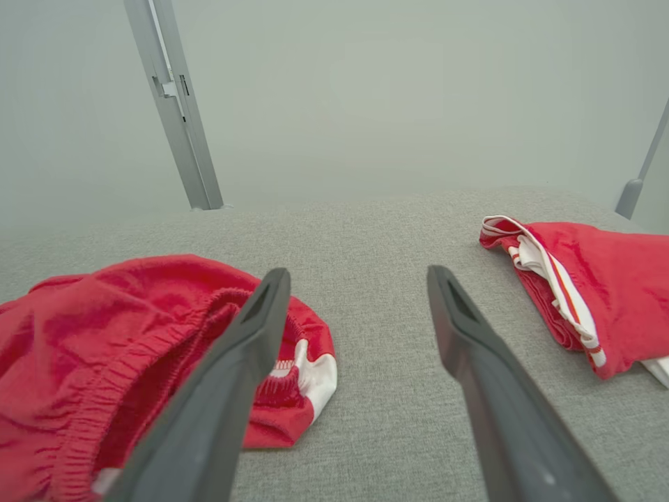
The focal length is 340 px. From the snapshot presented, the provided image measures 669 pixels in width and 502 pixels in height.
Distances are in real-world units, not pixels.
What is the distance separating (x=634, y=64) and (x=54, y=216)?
4.161 ft

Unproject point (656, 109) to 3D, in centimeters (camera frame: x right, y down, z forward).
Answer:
(68.9, -30.2, 68.5)

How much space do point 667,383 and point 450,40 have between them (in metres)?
0.626

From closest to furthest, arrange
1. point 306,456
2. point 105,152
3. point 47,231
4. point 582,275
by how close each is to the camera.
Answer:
point 306,456 → point 582,275 → point 47,231 → point 105,152

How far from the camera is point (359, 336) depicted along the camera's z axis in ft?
0.785

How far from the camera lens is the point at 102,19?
577mm

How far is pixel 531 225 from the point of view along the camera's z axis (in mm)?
305

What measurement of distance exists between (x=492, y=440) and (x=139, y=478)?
6.0 centimetres

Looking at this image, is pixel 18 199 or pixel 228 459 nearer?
pixel 228 459

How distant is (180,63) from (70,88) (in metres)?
0.216

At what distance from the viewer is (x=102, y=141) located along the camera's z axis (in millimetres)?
691

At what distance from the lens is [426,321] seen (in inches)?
9.71

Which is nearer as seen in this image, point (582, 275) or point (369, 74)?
point (582, 275)

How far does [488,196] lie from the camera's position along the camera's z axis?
0.438 m

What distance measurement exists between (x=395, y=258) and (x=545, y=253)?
120 mm

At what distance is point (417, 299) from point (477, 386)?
0.199 m

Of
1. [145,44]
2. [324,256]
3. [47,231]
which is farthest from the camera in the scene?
[145,44]

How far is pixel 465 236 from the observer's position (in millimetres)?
343

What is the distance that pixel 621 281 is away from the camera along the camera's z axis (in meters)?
0.227

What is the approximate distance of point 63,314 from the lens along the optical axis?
177 mm

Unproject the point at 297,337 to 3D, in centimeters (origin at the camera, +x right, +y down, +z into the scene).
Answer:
(-2.1, 5.2, 20.5)

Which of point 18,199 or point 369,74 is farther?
point 18,199

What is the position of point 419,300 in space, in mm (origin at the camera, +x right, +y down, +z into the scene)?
(66, 39, 265)
